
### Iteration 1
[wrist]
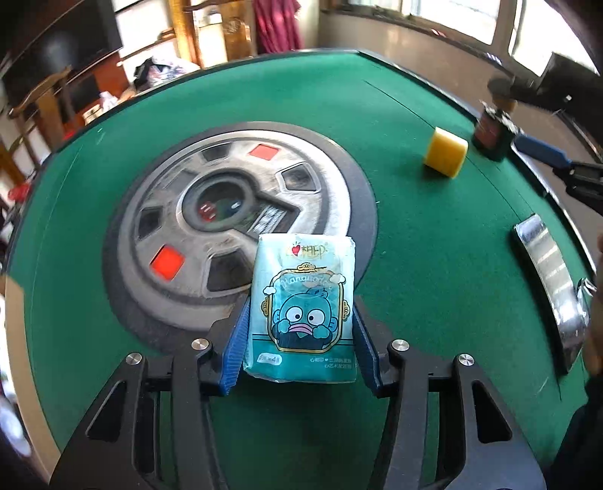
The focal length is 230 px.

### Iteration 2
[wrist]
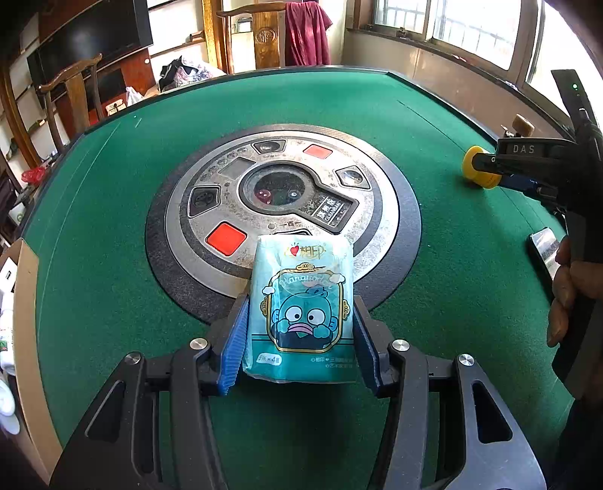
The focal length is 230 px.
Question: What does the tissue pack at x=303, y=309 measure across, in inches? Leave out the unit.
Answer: 2

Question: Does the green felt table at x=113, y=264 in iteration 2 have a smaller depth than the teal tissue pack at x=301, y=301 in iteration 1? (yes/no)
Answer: No

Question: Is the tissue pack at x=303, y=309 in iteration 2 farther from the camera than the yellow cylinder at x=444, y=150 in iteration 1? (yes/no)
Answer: No

